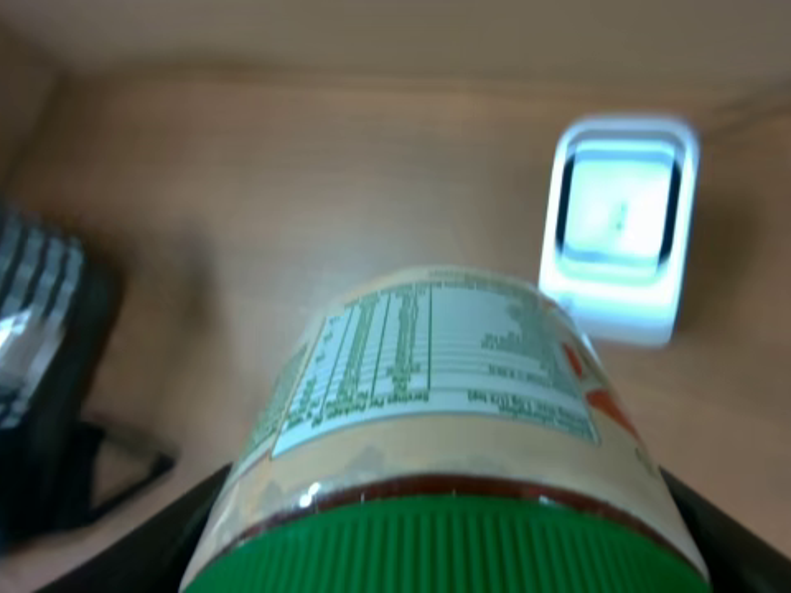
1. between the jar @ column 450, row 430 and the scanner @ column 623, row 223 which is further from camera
The scanner is more distant.
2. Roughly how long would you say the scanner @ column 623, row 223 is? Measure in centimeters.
Looks like 14.9 centimeters.
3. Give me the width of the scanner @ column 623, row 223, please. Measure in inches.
About 3.5 inches, judging by the image.
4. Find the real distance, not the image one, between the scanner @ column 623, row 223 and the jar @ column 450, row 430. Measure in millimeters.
I get 308 millimeters.
